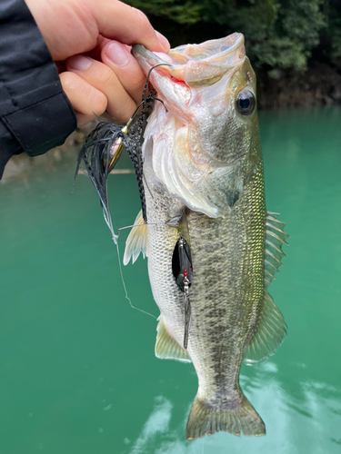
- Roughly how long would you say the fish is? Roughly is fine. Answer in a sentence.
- I'd say 265 mm.
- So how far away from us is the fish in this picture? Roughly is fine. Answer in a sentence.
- The depth is 294 mm.
